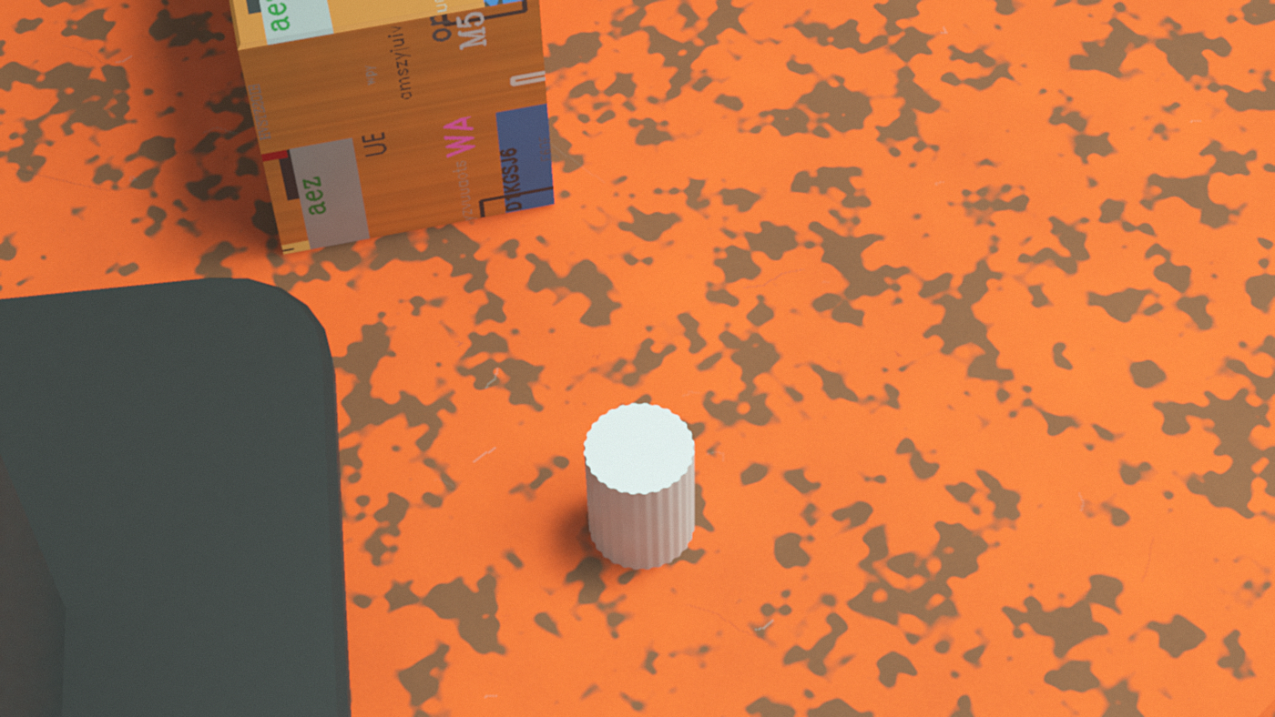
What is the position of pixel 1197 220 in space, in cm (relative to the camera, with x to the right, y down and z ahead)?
(12.6, -3.1, 53.0)

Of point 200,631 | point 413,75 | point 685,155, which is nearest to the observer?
point 200,631

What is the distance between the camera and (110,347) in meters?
0.503

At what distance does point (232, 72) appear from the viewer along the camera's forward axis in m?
0.564

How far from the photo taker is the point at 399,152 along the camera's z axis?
1.676 ft

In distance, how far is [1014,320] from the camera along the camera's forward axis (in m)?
0.514

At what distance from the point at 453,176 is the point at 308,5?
5.7 cm

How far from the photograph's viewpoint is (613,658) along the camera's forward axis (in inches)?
18.35

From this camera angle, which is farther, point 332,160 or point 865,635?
point 332,160

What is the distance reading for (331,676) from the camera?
0.453 metres

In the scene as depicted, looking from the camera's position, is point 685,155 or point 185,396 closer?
point 185,396

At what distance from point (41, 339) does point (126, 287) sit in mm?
22

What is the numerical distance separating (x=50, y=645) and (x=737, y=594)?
0.443 feet

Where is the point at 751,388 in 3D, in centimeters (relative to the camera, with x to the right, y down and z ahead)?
(2.5, 0.6, 50.5)

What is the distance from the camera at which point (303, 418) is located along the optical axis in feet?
1.609

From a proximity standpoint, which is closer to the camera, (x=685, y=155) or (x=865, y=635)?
(x=865, y=635)

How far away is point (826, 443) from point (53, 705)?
0.545ft

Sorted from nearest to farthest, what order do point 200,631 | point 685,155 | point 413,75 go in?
point 200,631 → point 413,75 → point 685,155

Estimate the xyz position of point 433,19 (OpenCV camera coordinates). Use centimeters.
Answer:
(-4.2, -7.0, 48.2)

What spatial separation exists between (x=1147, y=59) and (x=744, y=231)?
110 millimetres

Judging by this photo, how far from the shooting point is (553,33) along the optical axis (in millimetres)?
570

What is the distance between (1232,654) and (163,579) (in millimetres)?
213

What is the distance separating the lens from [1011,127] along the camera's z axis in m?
0.548
